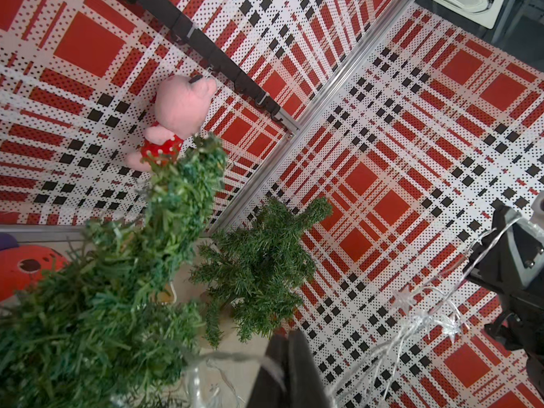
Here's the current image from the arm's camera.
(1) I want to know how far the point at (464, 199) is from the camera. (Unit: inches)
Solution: 25.3 in
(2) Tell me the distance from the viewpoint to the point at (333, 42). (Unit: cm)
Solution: 69.7 cm
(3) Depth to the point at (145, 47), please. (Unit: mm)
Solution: 446 mm
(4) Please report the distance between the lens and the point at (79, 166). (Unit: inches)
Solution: 21.3 in
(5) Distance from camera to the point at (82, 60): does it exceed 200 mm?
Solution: yes
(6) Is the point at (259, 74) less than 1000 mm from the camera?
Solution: yes
